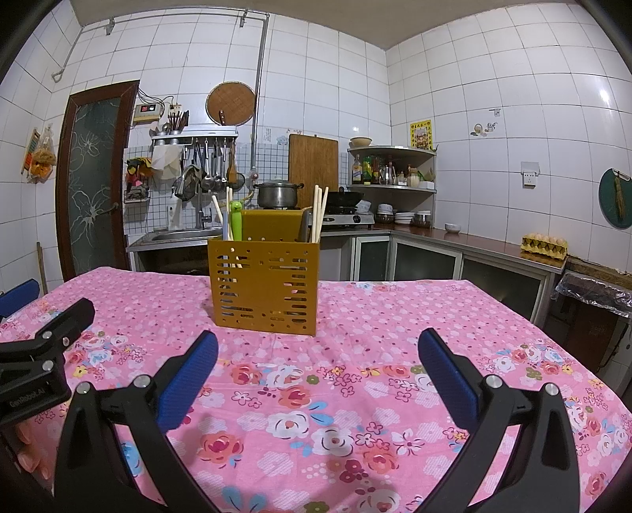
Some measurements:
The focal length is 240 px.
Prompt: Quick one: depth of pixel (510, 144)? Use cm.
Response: approximately 112.2 centimetres

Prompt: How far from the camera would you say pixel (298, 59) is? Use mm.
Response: approximately 1532 millimetres

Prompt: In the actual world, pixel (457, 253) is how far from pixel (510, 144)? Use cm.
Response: approximately 96.3 centimetres

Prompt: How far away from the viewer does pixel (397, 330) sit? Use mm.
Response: approximately 338 millimetres

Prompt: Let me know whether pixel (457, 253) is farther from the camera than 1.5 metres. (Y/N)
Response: N

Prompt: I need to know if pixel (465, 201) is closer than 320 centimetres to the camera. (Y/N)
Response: Y

